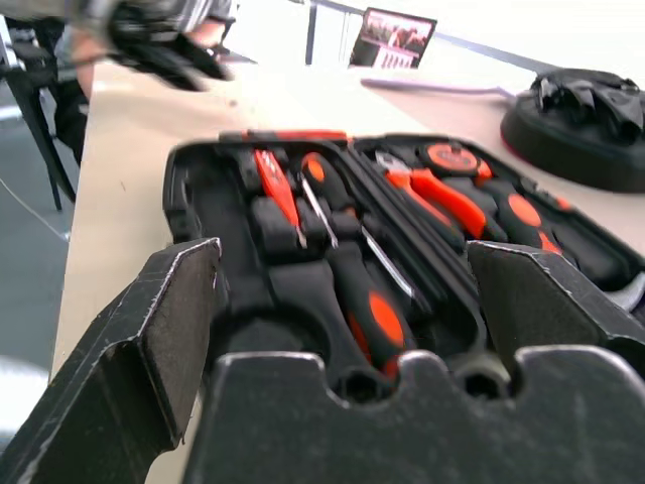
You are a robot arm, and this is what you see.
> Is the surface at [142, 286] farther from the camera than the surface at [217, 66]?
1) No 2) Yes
1
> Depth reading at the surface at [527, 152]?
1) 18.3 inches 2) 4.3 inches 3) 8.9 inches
1
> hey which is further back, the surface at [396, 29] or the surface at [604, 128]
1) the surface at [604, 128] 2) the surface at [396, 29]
2
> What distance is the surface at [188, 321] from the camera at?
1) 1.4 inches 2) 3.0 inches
2
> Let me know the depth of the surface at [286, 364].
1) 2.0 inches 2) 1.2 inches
1
